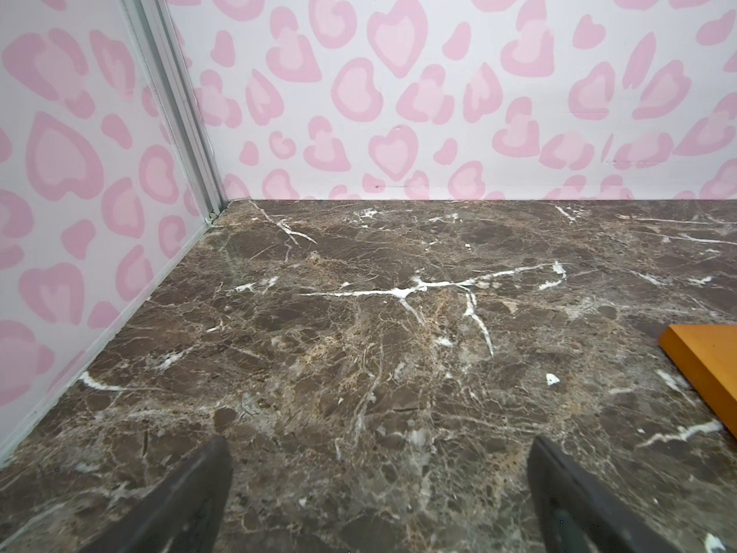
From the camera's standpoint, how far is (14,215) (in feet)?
0.880

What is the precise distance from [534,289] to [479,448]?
0.559 feet

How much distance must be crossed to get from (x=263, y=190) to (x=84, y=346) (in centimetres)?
30.0

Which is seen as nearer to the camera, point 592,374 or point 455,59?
point 592,374

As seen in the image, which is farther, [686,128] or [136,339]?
[686,128]

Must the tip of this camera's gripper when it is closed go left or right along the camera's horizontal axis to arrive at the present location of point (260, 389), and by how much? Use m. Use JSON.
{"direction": "left", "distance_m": 0.083}

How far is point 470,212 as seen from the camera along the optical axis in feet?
1.394

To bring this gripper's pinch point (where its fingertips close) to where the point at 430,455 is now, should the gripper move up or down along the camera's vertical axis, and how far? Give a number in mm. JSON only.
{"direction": "down", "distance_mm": 55}

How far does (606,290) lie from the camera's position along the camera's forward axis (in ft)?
0.978

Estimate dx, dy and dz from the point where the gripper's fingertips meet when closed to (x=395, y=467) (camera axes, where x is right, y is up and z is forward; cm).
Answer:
(1.5, -6.0, 9.6)

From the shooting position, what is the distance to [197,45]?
0.405 meters

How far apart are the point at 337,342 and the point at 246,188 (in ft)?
1.176

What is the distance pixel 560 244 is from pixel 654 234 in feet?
0.392

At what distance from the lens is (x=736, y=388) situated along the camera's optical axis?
0.633 feet

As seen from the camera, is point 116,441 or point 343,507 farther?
point 116,441

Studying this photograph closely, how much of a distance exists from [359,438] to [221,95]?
17.89 inches

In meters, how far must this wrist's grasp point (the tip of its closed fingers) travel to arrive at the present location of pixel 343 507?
0.110

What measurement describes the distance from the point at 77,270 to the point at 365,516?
1.158 feet

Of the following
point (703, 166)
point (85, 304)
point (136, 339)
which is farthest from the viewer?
point (703, 166)

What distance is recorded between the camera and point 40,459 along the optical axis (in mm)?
205

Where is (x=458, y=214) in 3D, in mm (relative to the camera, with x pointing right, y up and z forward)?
(125, 80, 424)

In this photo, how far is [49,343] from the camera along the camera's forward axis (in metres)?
0.295

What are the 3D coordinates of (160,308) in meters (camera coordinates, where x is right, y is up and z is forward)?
(-0.203, -0.030, 0.308)

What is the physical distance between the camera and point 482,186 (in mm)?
481

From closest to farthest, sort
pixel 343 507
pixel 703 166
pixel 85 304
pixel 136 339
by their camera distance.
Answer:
pixel 343 507 < pixel 136 339 < pixel 85 304 < pixel 703 166

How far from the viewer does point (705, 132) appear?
1.359ft

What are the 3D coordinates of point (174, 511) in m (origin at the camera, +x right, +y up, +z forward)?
(-0.043, -0.049, 0.070)
